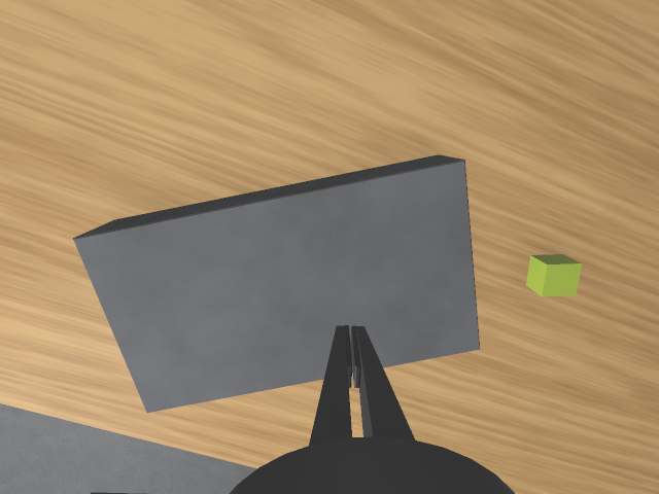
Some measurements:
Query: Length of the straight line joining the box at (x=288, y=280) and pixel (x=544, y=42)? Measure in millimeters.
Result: approximately 232 mm
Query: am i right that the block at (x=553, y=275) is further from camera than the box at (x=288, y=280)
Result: yes
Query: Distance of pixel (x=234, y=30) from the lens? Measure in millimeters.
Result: approximately 236 mm
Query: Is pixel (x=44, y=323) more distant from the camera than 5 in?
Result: yes
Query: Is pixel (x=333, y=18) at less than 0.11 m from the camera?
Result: no
